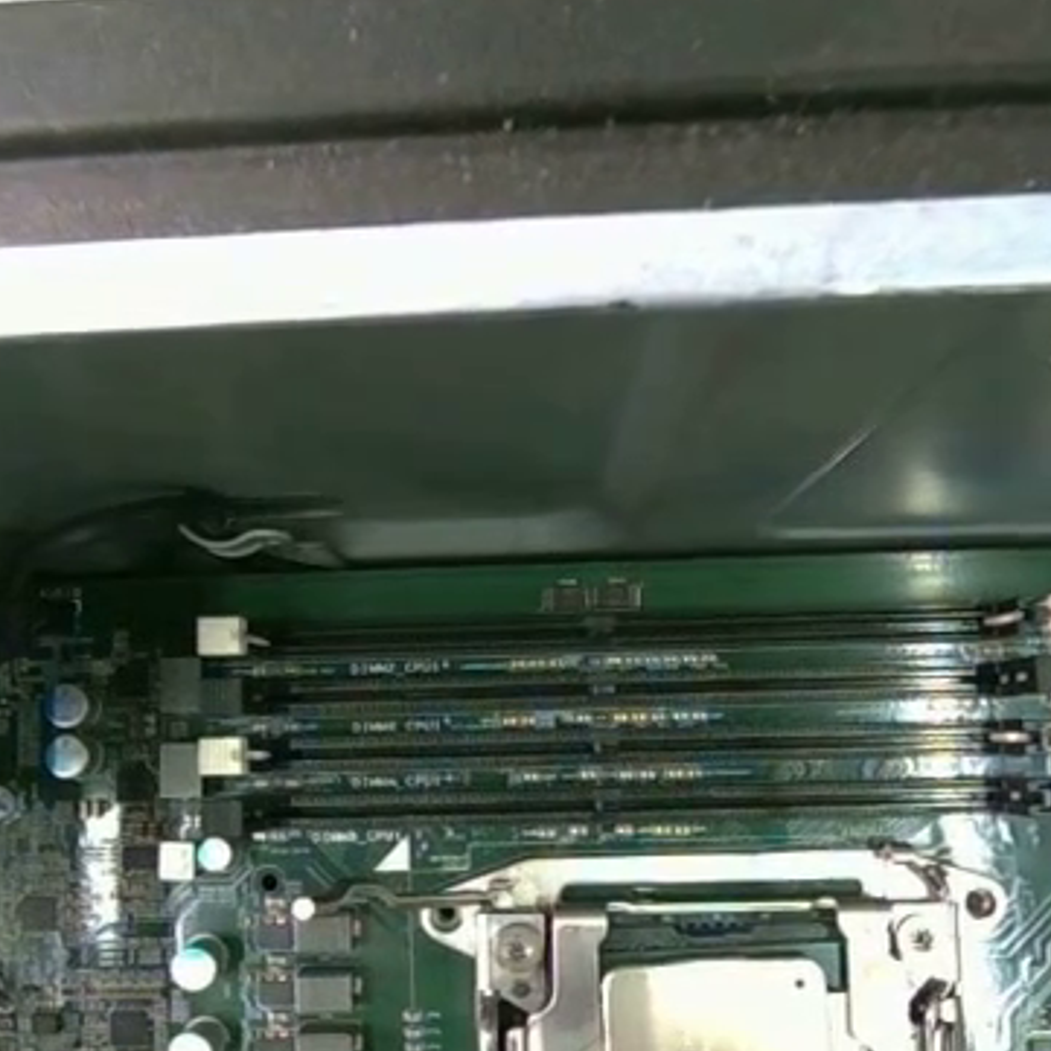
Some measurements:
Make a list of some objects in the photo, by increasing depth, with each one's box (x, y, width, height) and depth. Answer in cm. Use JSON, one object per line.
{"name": "silver cylindrical capacitor", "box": [169, 935, 64, 58], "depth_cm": 20.1}
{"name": "black RAM slot", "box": [265, 606, 757, 55], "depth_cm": 20.4}
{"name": "silver cylindrical capacitor", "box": [44, 734, 49, 46], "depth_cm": 20.5}
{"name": "silver cylindrical capacitor", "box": [44, 681, 49, 50], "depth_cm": 20.5}
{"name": "black RAM slot", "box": [253, 670, 725, 49], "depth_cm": 20.7}
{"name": "black RAM slot", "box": [259, 725, 740, 49], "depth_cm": 20.7}
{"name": "black RAM slot", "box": [227, 640, 719, 47], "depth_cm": 20.9}

